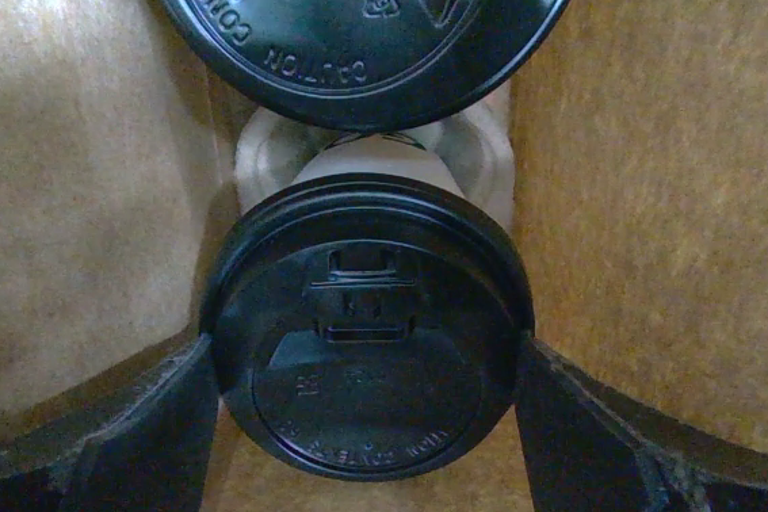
What's the camera depth reading for the black lid near x=366, y=309 (centimetres)? Answer in a sentence.

Its depth is about 13.5 centimetres.

Measure the width of the black lid near x=366, y=309 from the image. Use centimetres. Tell me briefly.

Somewhere near 7.6 centimetres.

